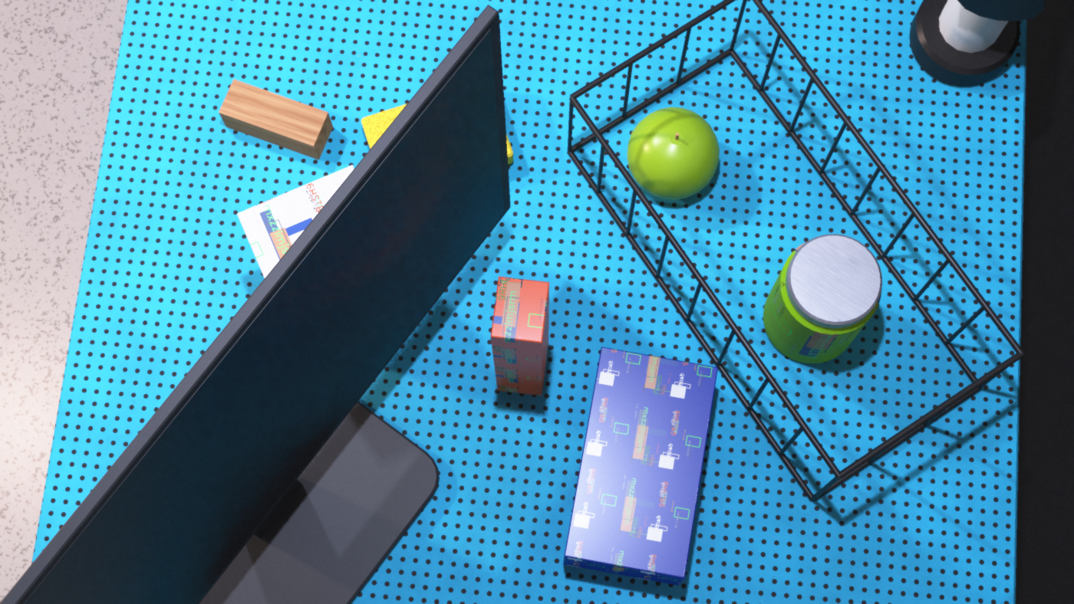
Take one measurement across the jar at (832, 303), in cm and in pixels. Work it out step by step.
Actual size ≈ 7.6 cm
Endpoints: (779, 276), (866, 321)
Size in pixels = √((866 − 779)² + (321 − 276)²) = 98 px
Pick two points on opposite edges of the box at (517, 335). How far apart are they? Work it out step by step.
Actual size ≈ 4.2 cm
Endpoints: (491, 332), (548, 339)
Size in pixels = √((548 − 491)² + (339 − 332)²) = 57 px
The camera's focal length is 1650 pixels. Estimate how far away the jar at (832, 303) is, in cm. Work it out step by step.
Distance = focal length × actual size / size in pixels = 1650 × 7.6 / 98 = 128.0 cm
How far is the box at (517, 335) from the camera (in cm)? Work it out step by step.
Distance = focal length × actual size / size in pixels = 1650 × 4.2 / 57 = 121.6 cm
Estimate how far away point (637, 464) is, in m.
1.299
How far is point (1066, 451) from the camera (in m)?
1.533
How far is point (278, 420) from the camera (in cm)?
111.3
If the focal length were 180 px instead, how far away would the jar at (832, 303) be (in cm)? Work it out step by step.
Distance = focal length × actual size / size in pixels = 180 × 7.6 / 98 = 14.0 cm
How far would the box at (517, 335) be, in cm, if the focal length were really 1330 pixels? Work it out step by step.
Distance = focal length × actual size / size in pixels = 1330 × 4.2 / 57 = 98.0 cm
